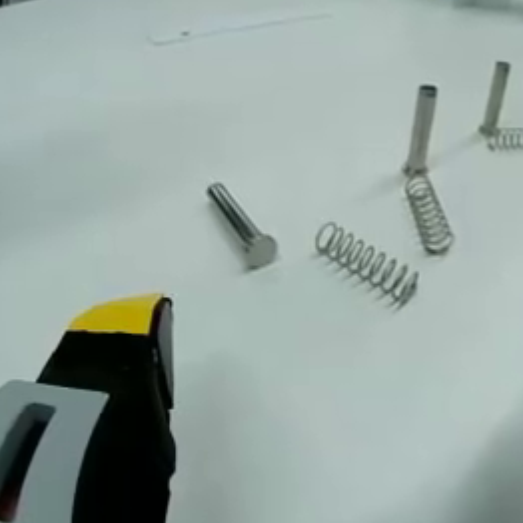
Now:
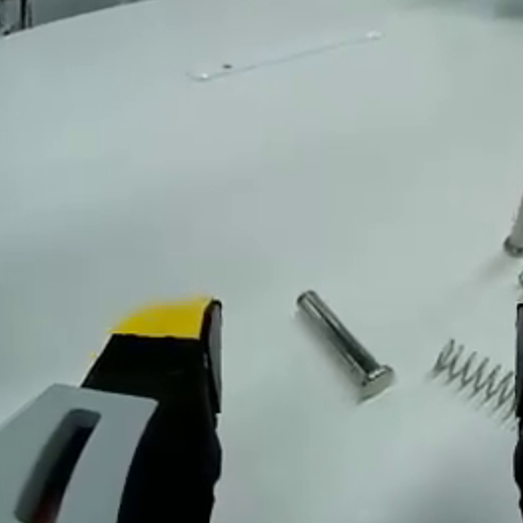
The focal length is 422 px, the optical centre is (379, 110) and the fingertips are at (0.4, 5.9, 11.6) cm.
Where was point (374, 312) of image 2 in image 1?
[272, 205]
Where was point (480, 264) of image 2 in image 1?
[375, 180]
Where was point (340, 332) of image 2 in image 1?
[237, 213]
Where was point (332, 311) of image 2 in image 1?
[234, 198]
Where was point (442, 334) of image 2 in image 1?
[324, 219]
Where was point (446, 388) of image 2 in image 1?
[325, 265]
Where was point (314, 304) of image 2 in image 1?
[220, 193]
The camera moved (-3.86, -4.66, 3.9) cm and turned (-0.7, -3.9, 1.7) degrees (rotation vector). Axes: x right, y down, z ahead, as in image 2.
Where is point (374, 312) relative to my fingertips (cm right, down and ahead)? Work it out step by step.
Match in image 1: (272, 205)
Lens distortion: too large to triangulate
Depth: about 19.0 cm
Right of the camera: about -0.2 cm
Down from the camera: about 9.9 cm
Offset = (right, down, depth) - fingertips = (-0.2, 9.9, 19.0) - (0.4, 5.9, 11.6) = (-0.6, 4.0, 7.4) cm
Between the fingers? no
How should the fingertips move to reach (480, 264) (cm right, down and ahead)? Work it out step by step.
Match in image 1: (375, 180)
Lens distortion: too large to triangulate
Depth: about 22.2 cm
Right of the camera: about 5.7 cm
Down from the camera: about 8.7 cm
Offset = (right, down, depth) - fingertips = (5.7, 8.7, 22.2) - (0.4, 5.9, 11.6) = (5.3, 2.8, 10.6) cm
Between the fingers? no
